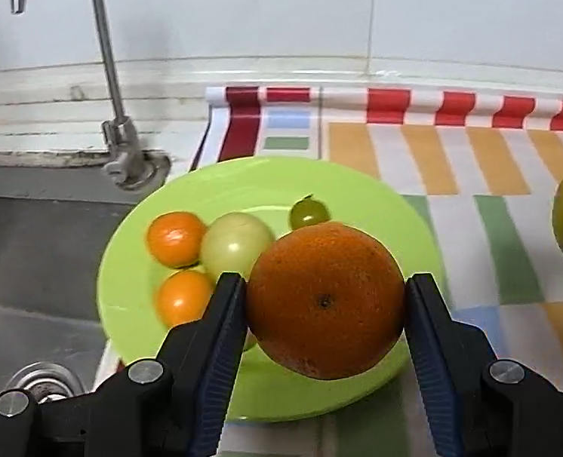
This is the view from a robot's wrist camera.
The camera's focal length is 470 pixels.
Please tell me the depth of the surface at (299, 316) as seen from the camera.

10.6 cm.

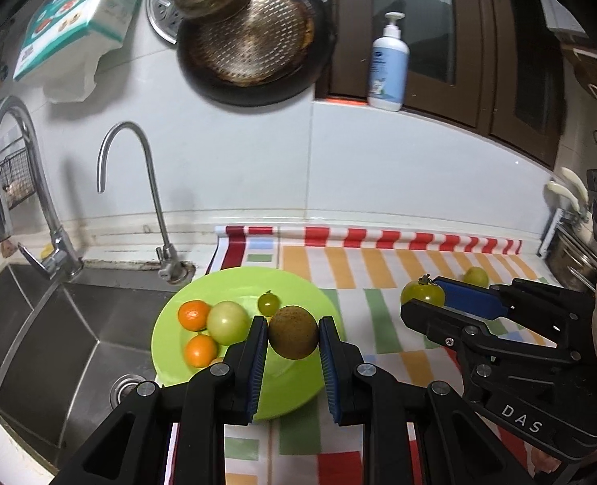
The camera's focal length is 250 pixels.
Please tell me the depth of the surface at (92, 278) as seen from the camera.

35.3 cm.

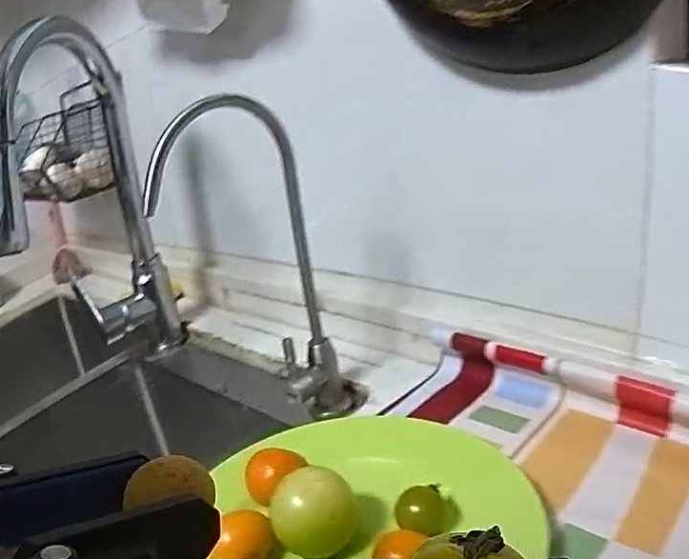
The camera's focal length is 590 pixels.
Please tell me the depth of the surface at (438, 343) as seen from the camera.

46.1 cm.

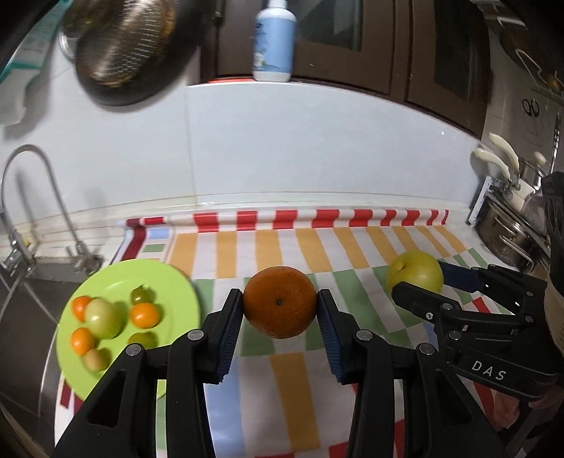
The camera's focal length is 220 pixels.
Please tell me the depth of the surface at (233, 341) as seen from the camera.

8.8 cm.

